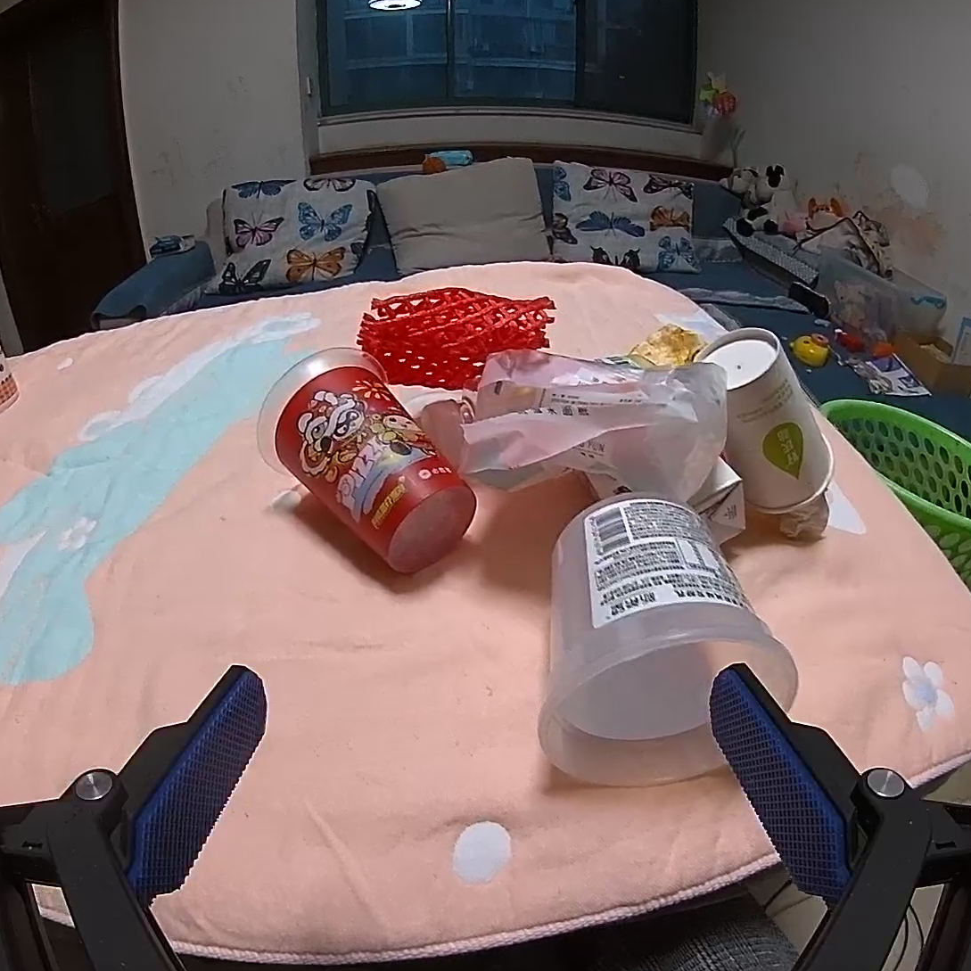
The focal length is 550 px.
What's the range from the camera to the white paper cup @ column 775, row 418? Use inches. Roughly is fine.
10 in.

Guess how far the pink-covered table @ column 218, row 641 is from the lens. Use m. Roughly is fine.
0.25 m.

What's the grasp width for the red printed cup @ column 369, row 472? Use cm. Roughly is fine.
6 cm.

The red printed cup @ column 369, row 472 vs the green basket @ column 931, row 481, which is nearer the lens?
The red printed cup.

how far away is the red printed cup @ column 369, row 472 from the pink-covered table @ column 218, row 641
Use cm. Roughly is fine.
12 cm.

